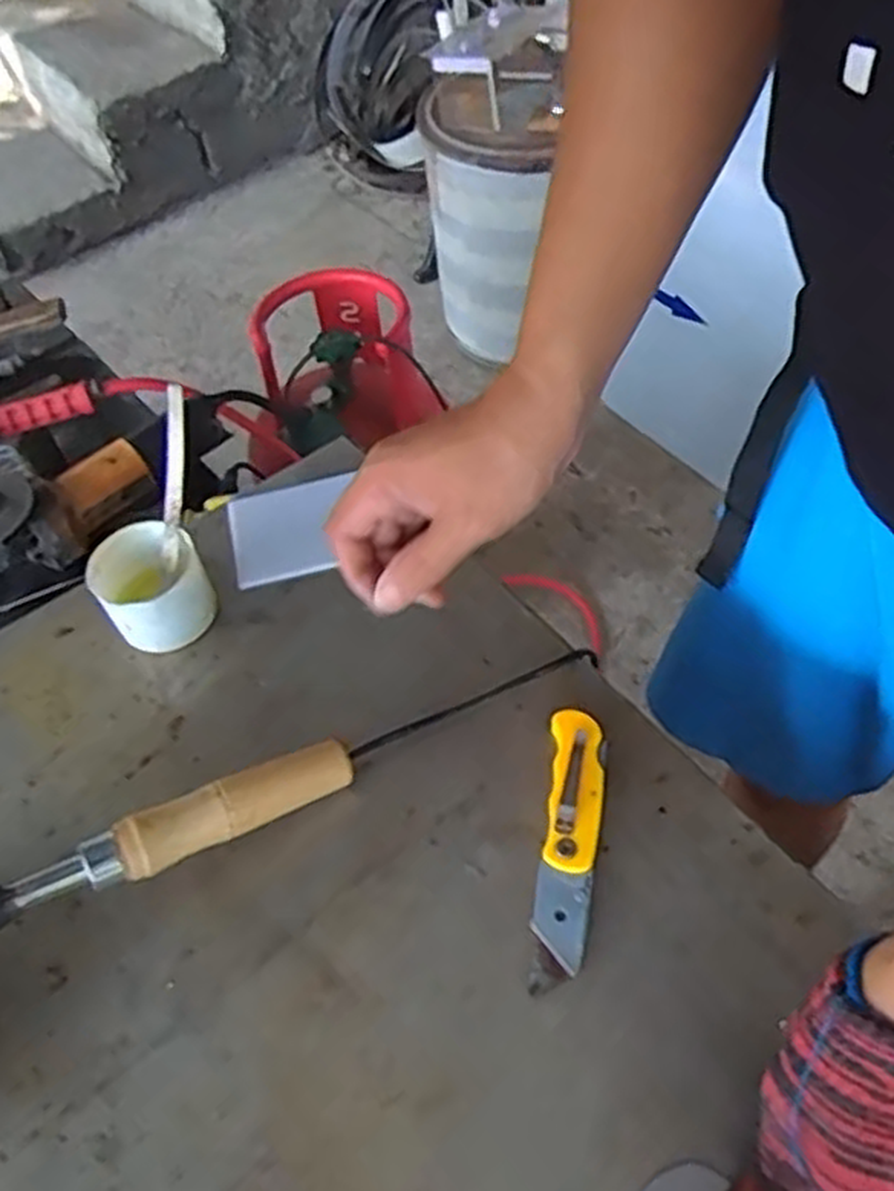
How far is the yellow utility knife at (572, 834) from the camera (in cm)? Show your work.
Edge pixels: (580, 709), (554, 985)
Physical span across the line of sight ≈ 14.2 cm
Apparent span = √((580 − 554)² + (985 − 709)²) = 277 px
Focal length ≈ 890 px
Distance from the camera = focal length × physical span ÷ apparent span = 890 × 14.2 ÷ 277 = 45.6 cm
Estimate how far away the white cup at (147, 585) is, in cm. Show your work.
Edge pixels: (116, 531), (194, 643)
Physical span across the line of sight ≈ 8.5 cm
Apparent span = √((194 − 116)² + (643 − 531)²) = 136 px
Distance from the camera = focal length × physical span ÷ apparent span = 890 × 8.5 ÷ 136 = 55.6 cm
